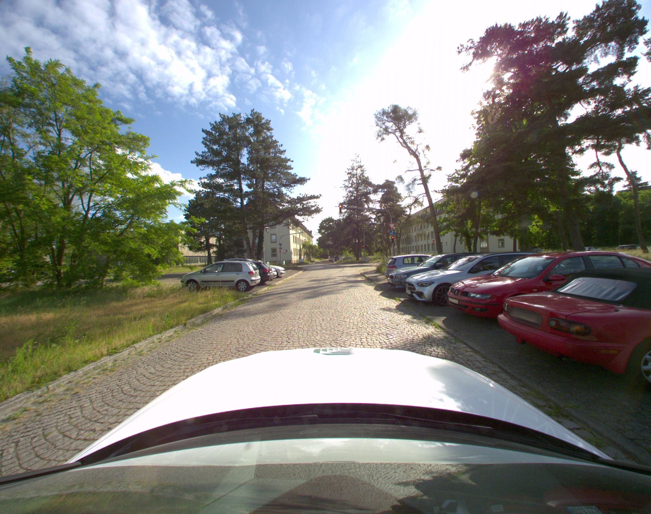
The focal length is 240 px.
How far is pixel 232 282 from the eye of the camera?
39.1 feet

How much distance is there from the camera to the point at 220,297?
901 centimetres

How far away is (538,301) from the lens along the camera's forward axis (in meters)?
3.30

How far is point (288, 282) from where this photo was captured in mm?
16078

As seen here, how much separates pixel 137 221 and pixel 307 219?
852 inches

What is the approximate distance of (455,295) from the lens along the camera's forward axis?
18.7 feet

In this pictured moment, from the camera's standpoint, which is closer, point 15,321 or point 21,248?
point 15,321

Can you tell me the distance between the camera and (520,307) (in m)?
3.47

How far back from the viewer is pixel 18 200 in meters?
9.03

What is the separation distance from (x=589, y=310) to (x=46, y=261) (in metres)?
16.8

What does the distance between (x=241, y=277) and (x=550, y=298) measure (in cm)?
1128

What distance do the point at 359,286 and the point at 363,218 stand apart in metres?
40.8

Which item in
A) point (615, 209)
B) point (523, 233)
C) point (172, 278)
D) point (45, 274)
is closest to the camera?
point (45, 274)

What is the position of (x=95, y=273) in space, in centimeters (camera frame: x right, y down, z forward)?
(-991, 75, 1030)

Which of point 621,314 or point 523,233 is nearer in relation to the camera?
point 621,314

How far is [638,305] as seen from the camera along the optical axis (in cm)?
280

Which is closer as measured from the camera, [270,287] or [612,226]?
[270,287]

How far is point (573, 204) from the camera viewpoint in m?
13.0

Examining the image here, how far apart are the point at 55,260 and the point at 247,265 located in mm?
9451

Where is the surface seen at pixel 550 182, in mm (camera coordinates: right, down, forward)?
(10423, -3434, 11523)

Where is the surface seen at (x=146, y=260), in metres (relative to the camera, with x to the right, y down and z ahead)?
(-7.64, 0.21, 10.14)

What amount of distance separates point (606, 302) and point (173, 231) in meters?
13.4

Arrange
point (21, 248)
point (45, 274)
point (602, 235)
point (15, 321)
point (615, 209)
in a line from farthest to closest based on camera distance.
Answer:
1. point (602, 235)
2. point (615, 209)
3. point (45, 274)
4. point (21, 248)
5. point (15, 321)
